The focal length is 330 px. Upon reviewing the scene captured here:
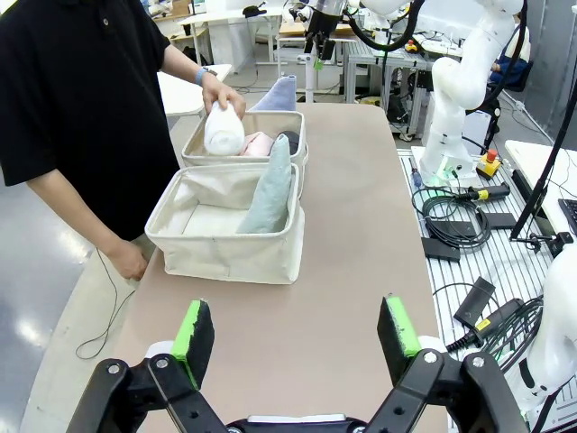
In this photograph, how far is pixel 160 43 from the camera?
2.539ft

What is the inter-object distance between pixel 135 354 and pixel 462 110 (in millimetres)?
1088

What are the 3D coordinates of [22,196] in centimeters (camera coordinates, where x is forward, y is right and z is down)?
(244.0, -257.8, -23.3)

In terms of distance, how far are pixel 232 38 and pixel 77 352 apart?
381.4 centimetres

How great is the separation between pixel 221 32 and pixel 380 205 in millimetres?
3837

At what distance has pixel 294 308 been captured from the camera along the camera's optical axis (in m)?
0.587

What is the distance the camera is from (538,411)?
1.394ft

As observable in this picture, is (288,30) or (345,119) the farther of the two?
(288,30)

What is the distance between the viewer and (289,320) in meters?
0.569

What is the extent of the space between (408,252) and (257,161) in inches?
15.03

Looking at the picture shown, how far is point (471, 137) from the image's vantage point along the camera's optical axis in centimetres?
215.0

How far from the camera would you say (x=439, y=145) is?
0.978m

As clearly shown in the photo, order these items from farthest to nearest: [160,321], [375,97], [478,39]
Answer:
[375,97], [478,39], [160,321]

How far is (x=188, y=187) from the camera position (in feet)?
2.410

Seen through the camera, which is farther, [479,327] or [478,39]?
[478,39]

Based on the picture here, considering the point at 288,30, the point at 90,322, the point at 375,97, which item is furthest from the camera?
the point at 375,97

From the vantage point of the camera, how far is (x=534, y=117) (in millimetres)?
3004

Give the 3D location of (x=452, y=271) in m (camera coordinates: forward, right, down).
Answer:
(0.793, 0.441, 0.136)

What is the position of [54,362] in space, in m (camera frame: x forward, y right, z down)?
(1.325, -1.256, 0.766)

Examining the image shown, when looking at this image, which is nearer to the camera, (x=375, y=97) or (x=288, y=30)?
(x=288, y=30)

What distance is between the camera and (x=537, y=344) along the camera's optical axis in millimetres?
394

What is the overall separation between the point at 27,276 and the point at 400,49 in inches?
127.38

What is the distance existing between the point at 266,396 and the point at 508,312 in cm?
60.2
